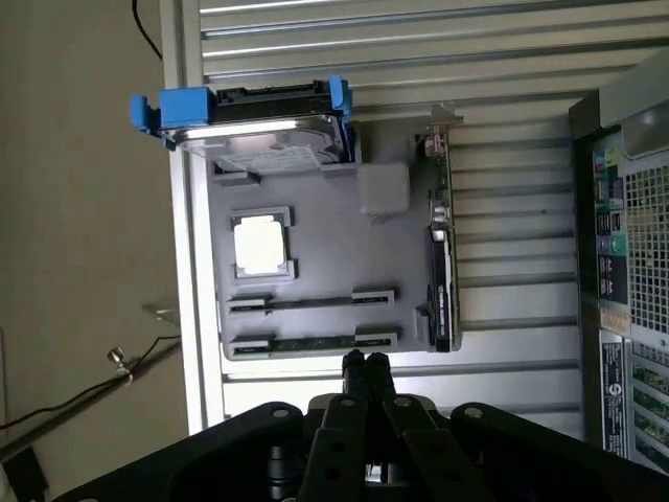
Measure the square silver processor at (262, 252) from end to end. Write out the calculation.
Real span ≈ 6.3 cm
Endpoints: (259, 209), (265, 282)
Apparent span = sqrt((265 - 259)^2 + (282 - 209)^2) = 73 px
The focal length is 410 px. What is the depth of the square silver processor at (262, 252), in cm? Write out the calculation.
Depth = focal length * real span / apparent span = 410 * 6.3 / 73 = 35.4 cm
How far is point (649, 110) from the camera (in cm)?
26.0
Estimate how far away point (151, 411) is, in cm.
129.0
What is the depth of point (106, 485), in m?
0.074
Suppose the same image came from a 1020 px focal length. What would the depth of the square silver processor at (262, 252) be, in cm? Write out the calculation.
Depth = focal length * real span / apparent span = 1020 * 6.3 / 73 = 88.0 cm
